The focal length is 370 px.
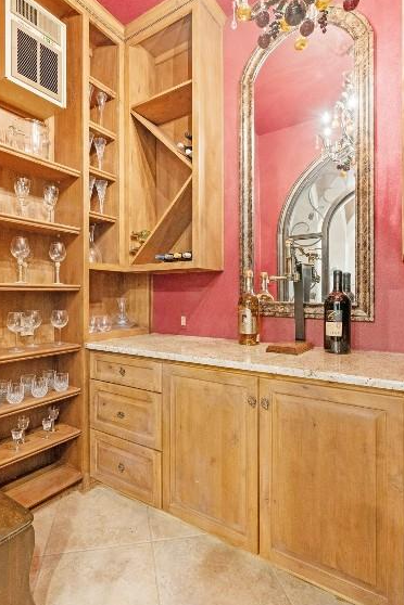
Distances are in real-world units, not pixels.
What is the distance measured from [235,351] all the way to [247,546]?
90 centimetres

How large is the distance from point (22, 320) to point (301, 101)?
82.0 inches

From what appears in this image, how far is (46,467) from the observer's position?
7.65 ft

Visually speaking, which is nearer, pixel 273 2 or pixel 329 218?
pixel 273 2

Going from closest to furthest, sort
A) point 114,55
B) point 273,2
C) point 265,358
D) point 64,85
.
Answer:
point 273,2, point 265,358, point 64,85, point 114,55

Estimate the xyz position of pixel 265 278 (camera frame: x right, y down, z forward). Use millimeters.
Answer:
(377, -151, 2227)

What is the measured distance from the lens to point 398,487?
138cm

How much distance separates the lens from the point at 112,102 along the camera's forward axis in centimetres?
253

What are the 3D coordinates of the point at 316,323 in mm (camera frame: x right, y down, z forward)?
(643, 116, 2116)

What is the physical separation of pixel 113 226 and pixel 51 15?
1.26 m

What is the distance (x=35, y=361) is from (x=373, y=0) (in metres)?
2.83

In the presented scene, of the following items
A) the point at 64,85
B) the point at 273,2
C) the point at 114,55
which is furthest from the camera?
the point at 114,55

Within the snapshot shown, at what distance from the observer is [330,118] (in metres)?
2.05

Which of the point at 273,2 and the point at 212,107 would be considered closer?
the point at 273,2

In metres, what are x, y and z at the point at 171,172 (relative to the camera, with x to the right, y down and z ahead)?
(-0.24, -0.97, 2.69)

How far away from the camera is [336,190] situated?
2044mm

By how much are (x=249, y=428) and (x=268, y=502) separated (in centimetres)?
32

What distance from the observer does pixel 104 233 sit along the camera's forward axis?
8.49ft

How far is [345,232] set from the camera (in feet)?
6.63

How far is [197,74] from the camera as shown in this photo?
223 cm

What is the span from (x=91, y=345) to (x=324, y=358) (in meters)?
1.34

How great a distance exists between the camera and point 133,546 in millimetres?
1798

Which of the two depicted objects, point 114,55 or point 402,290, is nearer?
point 402,290
